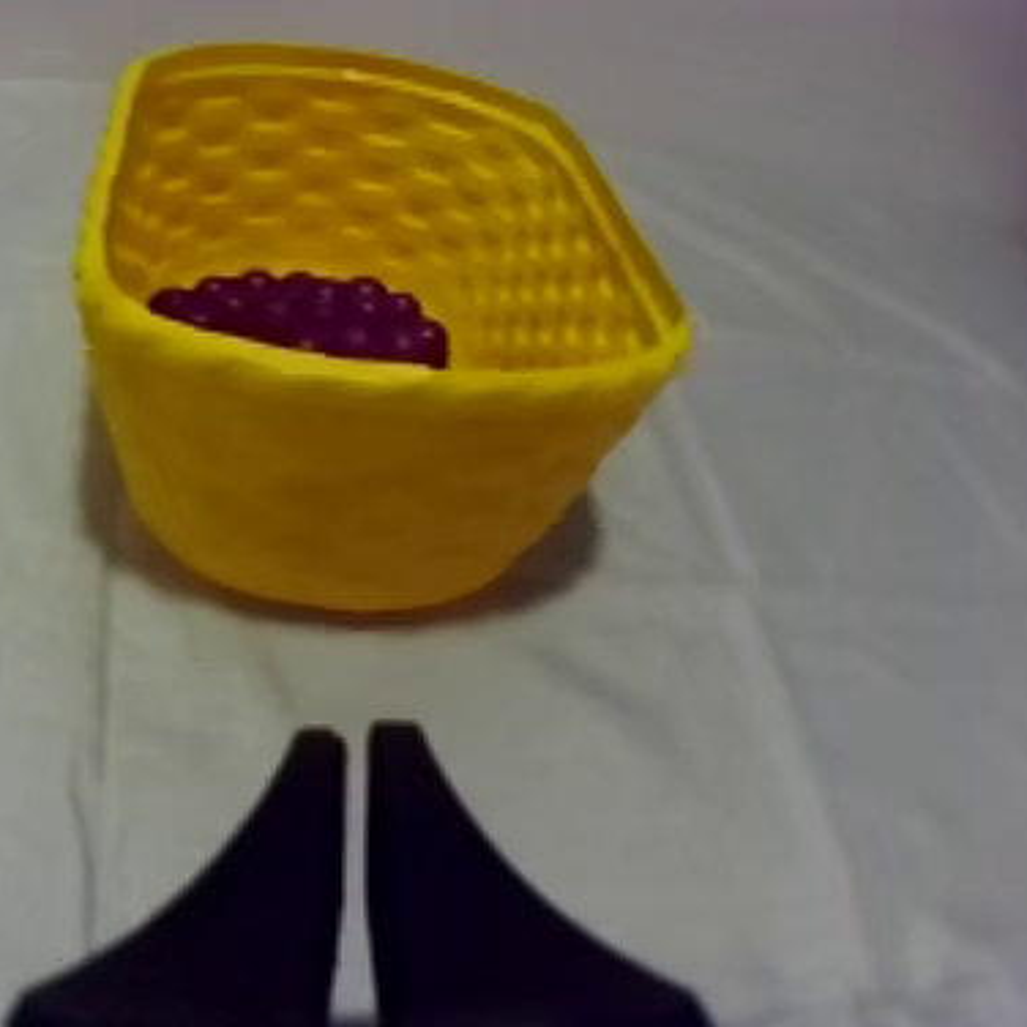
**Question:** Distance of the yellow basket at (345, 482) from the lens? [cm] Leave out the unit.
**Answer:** 28.3

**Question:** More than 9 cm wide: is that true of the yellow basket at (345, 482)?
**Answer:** yes

